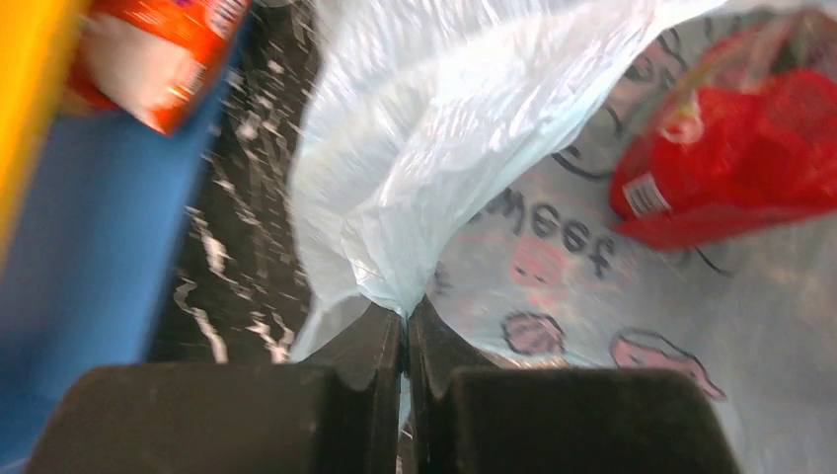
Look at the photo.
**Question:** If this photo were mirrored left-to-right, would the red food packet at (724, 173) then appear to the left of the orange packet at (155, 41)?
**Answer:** yes

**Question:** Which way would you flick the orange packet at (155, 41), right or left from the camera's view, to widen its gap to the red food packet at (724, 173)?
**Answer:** left

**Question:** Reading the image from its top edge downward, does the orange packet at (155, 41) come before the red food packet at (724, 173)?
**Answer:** yes

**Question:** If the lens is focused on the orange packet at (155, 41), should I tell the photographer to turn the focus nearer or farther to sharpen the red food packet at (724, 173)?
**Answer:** nearer

